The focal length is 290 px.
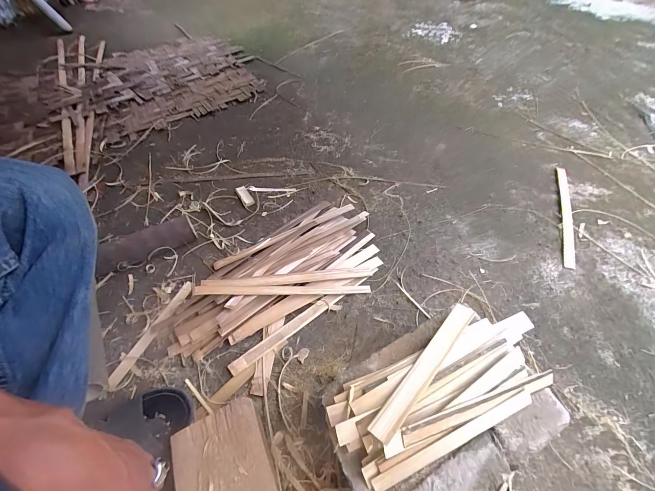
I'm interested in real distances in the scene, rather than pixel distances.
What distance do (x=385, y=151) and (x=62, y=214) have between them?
78.0 cm

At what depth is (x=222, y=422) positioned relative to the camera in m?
0.428

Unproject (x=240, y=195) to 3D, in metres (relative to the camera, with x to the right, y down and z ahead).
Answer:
(-0.233, -0.132, 0.782)

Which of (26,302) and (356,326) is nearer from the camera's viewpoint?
(26,302)

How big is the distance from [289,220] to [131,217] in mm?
406

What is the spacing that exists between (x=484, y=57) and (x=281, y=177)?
1.015 m

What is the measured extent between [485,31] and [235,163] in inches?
52.15

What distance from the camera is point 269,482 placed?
15.39 inches

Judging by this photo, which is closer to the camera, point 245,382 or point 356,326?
point 245,382

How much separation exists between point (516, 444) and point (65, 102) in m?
1.592

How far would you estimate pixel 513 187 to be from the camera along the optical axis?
76.2 centimetres

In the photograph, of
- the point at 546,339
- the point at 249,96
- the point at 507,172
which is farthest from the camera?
the point at 249,96

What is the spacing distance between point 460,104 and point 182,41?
4.488 ft

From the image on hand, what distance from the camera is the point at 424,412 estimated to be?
0.353 m

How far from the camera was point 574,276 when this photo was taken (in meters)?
0.604

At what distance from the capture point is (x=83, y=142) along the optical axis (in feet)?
2.983

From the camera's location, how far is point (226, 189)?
2.615 feet

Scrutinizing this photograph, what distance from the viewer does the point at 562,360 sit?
51.1 cm

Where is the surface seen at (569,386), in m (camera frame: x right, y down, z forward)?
(0.401, 0.234, 0.487)

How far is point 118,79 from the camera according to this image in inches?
45.89

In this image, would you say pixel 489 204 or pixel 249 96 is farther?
pixel 249 96

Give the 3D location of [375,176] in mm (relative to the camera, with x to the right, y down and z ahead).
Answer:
(132, -190, 810)

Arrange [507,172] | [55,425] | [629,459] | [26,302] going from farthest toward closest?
1. [507,172]
2. [629,459]
3. [26,302]
4. [55,425]
